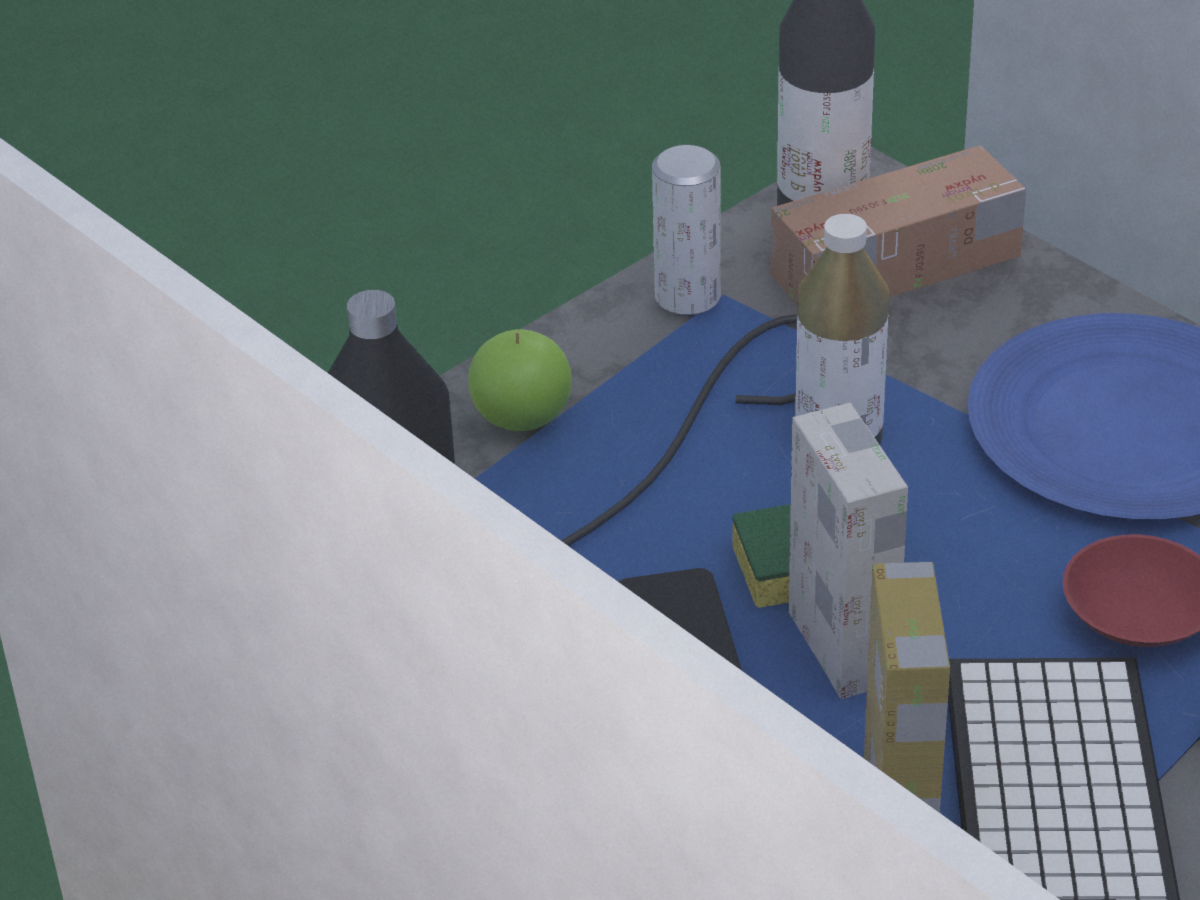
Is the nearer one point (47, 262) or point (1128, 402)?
point (47, 262)

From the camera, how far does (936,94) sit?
12.695ft

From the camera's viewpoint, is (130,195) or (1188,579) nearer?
(1188,579)

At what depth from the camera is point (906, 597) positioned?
1.691 meters

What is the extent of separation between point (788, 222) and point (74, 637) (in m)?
0.675

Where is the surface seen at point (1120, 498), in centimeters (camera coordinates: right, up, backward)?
(37.9, -3.5, -200.7)

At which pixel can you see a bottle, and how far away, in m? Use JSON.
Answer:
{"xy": [843, 327], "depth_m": 1.982}

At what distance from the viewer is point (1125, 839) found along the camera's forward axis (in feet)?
5.744

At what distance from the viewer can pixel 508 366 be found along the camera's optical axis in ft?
6.751

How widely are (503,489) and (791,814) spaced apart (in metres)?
0.832

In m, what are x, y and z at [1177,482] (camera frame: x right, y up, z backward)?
(0.425, -0.024, -2.027)

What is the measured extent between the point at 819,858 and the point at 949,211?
1.034 m

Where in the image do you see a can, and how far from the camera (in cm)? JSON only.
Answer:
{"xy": [687, 230], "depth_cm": 214.8}

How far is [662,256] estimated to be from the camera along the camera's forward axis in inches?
85.65

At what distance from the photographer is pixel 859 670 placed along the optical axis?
1.864 m

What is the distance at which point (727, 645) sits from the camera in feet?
6.260

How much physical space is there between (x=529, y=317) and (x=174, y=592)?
1845mm

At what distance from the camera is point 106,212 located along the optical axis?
3.712 meters
